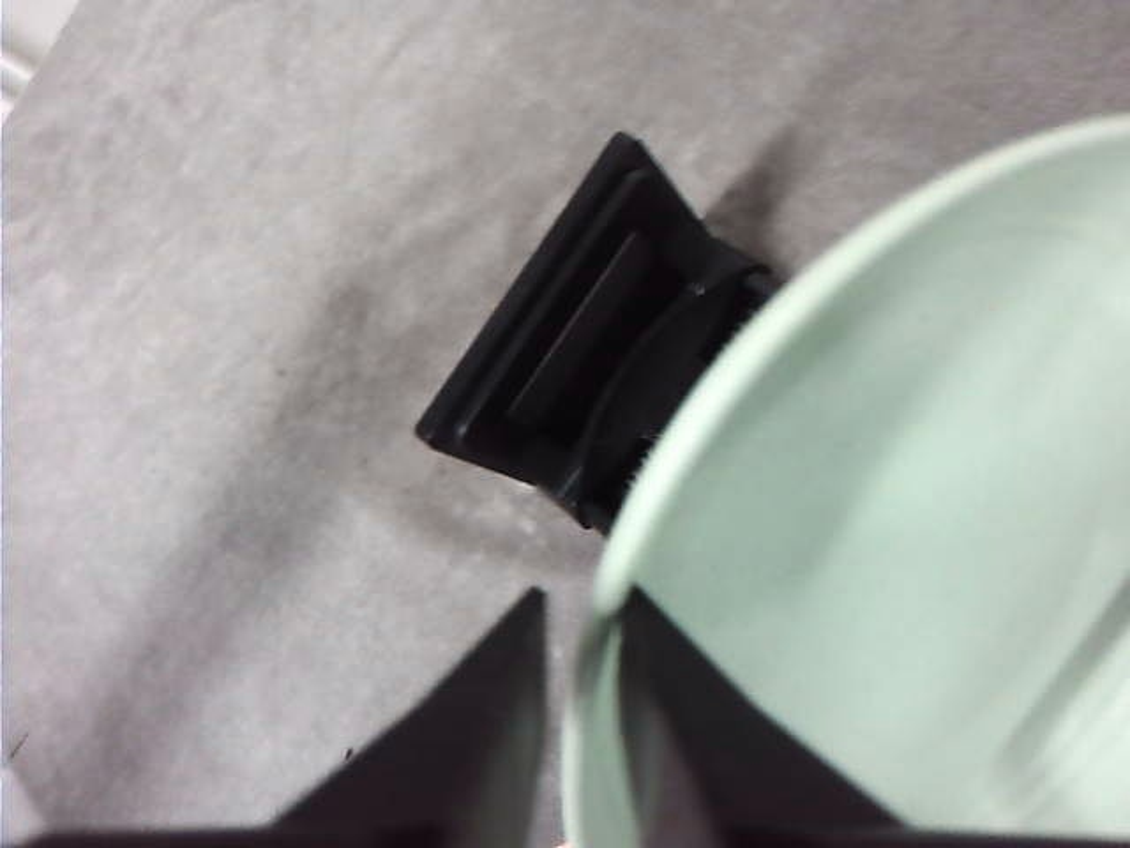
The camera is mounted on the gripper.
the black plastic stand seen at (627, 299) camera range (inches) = 10.9
